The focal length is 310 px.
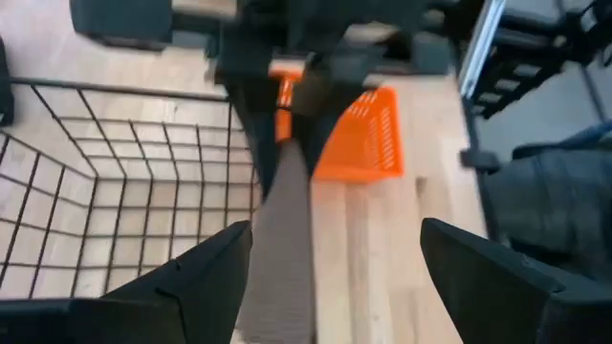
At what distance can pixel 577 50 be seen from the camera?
1.728 ft

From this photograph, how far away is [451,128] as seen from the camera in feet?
1.428

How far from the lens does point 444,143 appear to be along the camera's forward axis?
42.3cm

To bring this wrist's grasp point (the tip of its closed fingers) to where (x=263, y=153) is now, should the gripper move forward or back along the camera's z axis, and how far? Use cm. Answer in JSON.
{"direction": "forward", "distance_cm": 5.4}

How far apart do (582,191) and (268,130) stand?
72.8 cm

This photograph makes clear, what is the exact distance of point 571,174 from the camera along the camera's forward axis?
62.9 cm

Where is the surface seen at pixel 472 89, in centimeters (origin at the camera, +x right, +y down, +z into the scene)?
(24.7, -12.9, 46.3)

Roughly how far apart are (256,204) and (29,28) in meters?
0.326

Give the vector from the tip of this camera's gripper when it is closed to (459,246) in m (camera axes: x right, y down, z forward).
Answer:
(0.031, 0.000, -0.026)

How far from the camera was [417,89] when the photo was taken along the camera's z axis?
447mm

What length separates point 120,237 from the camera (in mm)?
294

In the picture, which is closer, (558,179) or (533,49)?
(533,49)

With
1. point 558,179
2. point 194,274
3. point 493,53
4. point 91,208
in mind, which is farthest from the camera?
point 558,179

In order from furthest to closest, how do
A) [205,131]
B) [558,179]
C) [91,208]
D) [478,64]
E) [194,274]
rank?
[558,179]
[478,64]
[205,131]
[91,208]
[194,274]

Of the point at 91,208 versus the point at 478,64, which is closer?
the point at 91,208

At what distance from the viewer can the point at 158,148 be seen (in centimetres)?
33.1

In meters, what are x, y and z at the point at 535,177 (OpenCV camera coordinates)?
(0.470, 0.005, 0.637)

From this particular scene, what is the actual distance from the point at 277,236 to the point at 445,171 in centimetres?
31.8

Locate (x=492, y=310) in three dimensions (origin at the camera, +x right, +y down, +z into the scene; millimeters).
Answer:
(43, 32, 72)

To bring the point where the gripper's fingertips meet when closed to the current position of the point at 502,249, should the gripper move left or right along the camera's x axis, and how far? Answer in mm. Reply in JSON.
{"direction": "right", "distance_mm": 39}

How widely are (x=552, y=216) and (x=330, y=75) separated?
0.668 metres

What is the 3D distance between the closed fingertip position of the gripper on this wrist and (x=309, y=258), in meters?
0.056

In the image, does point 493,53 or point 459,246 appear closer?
point 459,246

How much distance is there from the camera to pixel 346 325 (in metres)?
0.312

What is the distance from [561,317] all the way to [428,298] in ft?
1.047

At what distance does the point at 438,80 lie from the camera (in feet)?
1.516

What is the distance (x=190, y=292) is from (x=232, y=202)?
10.73 inches
